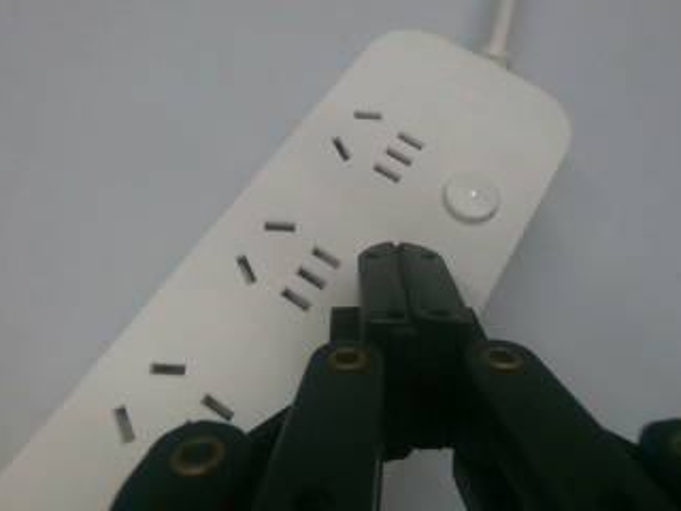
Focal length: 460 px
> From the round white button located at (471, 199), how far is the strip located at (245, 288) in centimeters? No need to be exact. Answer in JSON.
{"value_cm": 6}
